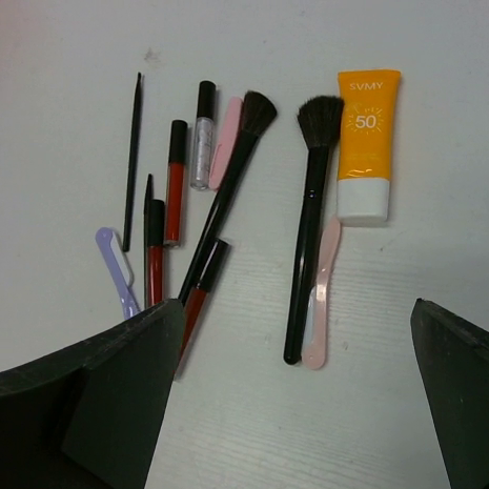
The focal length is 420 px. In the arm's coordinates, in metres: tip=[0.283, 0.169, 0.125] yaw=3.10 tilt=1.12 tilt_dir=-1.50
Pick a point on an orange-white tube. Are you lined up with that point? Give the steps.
Orange-white tube: pixel (365, 147)
Going straight down, the gripper lands at: (343, 330)
Gap right in the image ≈ 0.021 m
Gap up in the image ≈ 0.118 m
Image right, in the arm's axes = (cos(yaw), sin(yaw)) = (cos(3.10), sin(3.10)) = (-0.999, 0.042)
Image up, in the arm's axes = (-sin(yaw), cos(yaw)) = (-0.042, -0.999)
Move = gap right × image right + gap up × image up = 0.021 × (-0.999, 0.042) + 0.118 × (-0.042, -0.999) = (-0.026, -0.117) m
Goal = tip + move = (0.283, 0.169) + (-0.026, -0.117) = (0.257, 0.052) m
Length of the move = √((-0.026)² + (-0.117)²) = 0.120 m
Lined up (within 0.02 m)? 0.120 ≥ 0.02, so no
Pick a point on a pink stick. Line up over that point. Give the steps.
Pink stick: pixel (321, 305)
Going straight down, the gripper lands at: (343, 330)
Gap right in the image ≈ -0.014 m
Gap up in the image ≈ 0.016 m
Image right, in the arm's axes = (cos(yaw), sin(yaw)) = (cos(3.10), sin(3.10)) = (-0.999, 0.042)
Image up, in the arm's axes = (-sin(yaw), cos(yaw)) = (-0.042, -0.999)
Move = gap right × image right + gap up × image up = -0.014 × (-0.999, 0.042) + 0.016 × (-0.042, -0.999) = (0.013, -0.017) m
Goal = tip + move = (0.283, 0.169) + (0.013, -0.017) = (0.296, 0.152) m
Length of the move = √(0.013² + (-0.017)²) = 0.021 m
Lined up to begin with (within 0.02 m)? 0.021 ≥ 0.02, so no
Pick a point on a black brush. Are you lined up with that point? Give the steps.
Black brush: pixel (230, 189)
Going straight down, the gripper lands at: (343, 330)
Gap right in the image ≈ -0.079 m
Gap up in the image ≈ 0.103 m
Image right, in the arm's axes = (cos(yaw), sin(yaw)) = (cos(3.10), sin(3.10)) = (-0.999, 0.042)
Image up, in the arm's axes = (-sin(yaw), cos(yaw)) = (-0.042, -0.999)
Move = gap right × image right + gap up × image up = -0.079 × (-0.999, 0.042) + 0.103 × (-0.042, -0.999) = (0.075, -0.106) m
Goal = tip + move = (0.283, 0.169) + (0.075, -0.106) = (0.358, 0.063) m
Length of the move = √(0.075² + (-0.106)²) = 0.130 m
Lined up (within 0.02 m)? 0.130 ≥ 0.02, so no
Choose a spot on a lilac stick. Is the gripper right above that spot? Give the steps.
Lilac stick: pixel (115, 268)
Going straight down, the gripper lands at: (343, 330)
Gap right in the image ≈ -0.174 m
Gap up in the image ≈ 0.049 m
Image right, in the arm's axes = (cos(yaw), sin(yaw)) = (cos(3.10), sin(3.10)) = (-0.999, 0.042)
Image up, in the arm's axes = (-sin(yaw), cos(yaw)) = (-0.042, -0.999)
Move = gap right × image right + gap up × image up = -0.174 × (-0.999, 0.042) + 0.049 × (-0.042, -0.999) = (0.172, -0.056) m
Goal = tip + move = (0.283, 0.169) + (0.172, -0.056) = (0.455, 0.113) m
Length of the move = √(0.172² + (-0.056)²) = 0.181 m
Lined up (within 0.02 m)? 0.181 ≥ 0.02, so no
